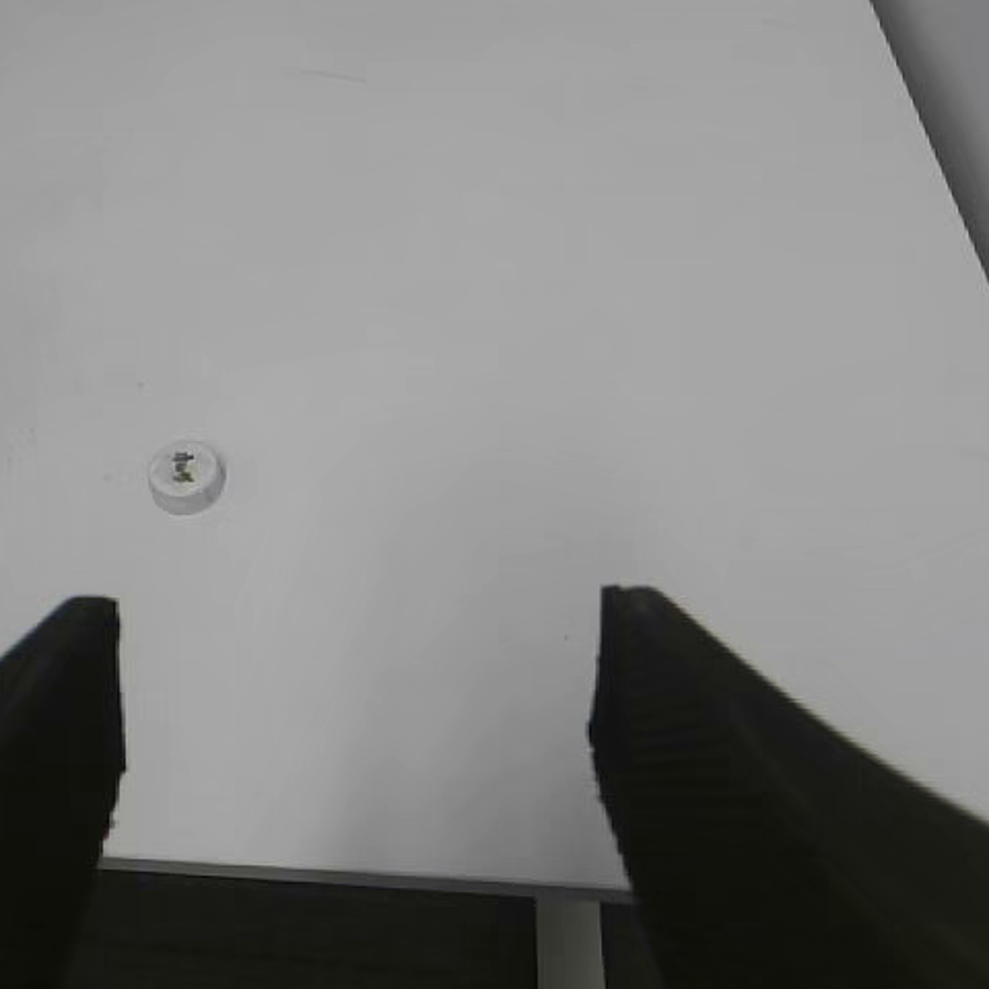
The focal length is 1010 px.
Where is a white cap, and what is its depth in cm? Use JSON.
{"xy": [186, 474], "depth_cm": 40.8}
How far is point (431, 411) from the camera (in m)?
0.432
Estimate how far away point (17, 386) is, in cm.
44.7
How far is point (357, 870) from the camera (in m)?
0.326
